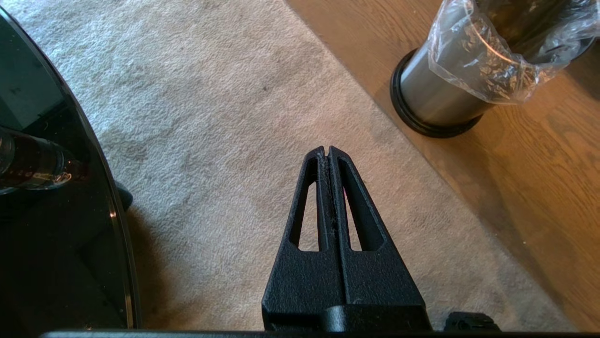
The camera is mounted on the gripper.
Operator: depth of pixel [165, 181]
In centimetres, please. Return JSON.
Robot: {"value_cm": 69.0}
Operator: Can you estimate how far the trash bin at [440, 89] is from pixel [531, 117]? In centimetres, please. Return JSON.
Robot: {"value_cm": 33.0}
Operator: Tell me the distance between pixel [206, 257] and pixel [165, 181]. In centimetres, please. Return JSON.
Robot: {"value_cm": 19.5}
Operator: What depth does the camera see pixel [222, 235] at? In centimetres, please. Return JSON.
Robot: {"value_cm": 67.2}
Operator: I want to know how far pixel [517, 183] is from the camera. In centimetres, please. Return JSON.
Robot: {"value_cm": 70.4}
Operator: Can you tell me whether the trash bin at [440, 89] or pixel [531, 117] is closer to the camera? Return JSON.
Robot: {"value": "trash bin at [440, 89]"}
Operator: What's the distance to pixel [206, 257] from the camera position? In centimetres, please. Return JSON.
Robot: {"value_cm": 66.4}
